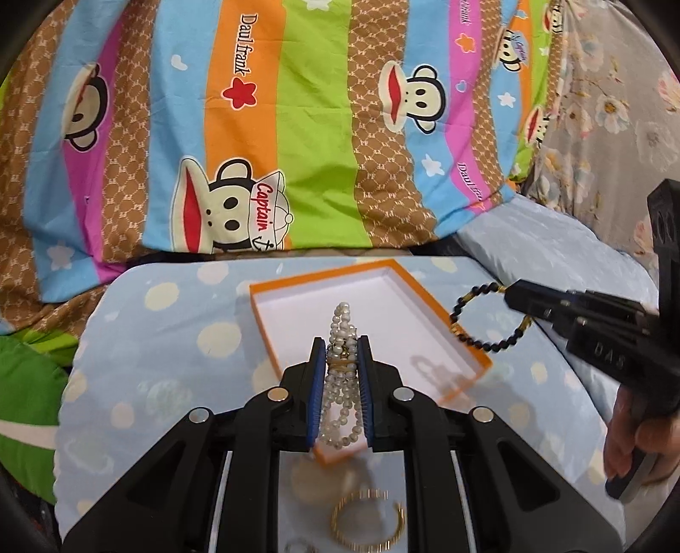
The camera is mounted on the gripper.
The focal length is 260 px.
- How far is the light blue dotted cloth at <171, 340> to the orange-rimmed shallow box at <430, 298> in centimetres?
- 31.4 centimeters.
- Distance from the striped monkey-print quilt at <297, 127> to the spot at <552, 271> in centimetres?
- 59.5 centimeters.
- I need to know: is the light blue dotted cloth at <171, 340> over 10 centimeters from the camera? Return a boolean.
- True
